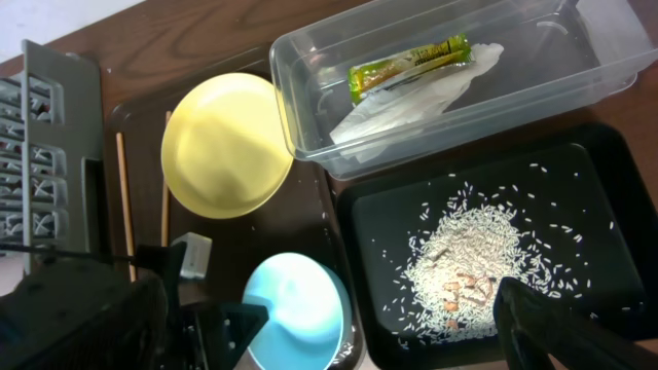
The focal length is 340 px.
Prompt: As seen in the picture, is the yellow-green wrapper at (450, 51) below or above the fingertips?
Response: Above

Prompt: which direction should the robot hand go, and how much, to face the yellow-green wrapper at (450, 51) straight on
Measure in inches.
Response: 5.1 in right / 2.1 in up

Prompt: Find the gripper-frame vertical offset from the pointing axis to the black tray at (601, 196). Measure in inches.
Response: 2.9 in down

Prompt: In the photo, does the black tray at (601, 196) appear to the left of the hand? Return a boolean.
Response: False

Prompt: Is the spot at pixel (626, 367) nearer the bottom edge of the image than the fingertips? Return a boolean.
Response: True

